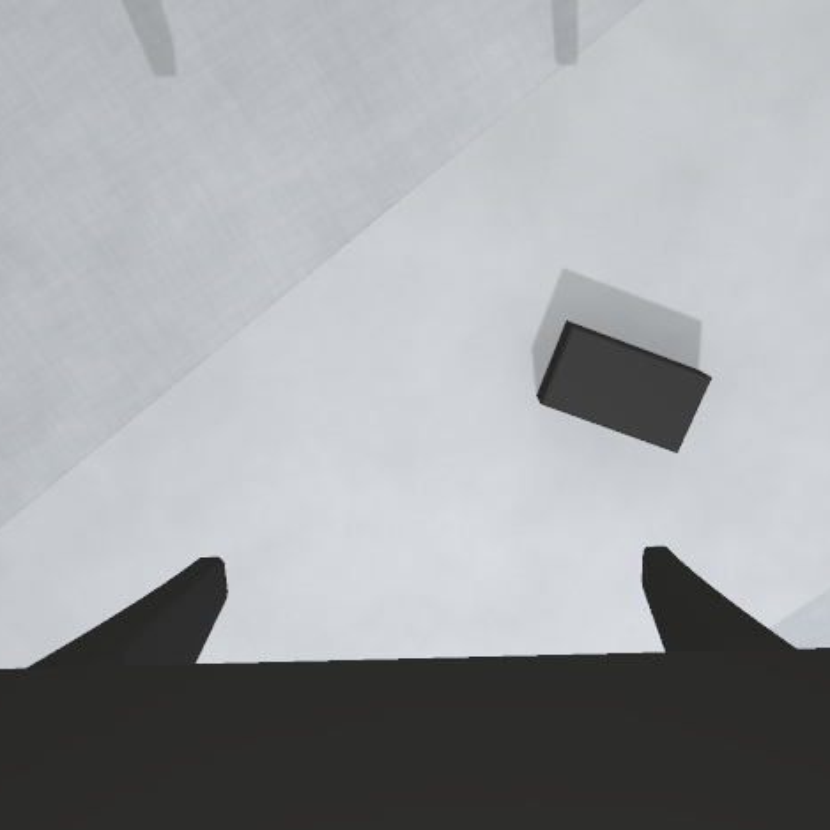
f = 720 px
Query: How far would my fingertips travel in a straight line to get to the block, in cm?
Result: about 10.5 cm
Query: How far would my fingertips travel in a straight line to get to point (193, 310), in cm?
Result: about 13.9 cm
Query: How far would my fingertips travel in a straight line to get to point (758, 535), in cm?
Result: about 15.7 cm
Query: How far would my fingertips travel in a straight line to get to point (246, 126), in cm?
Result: about 16.0 cm
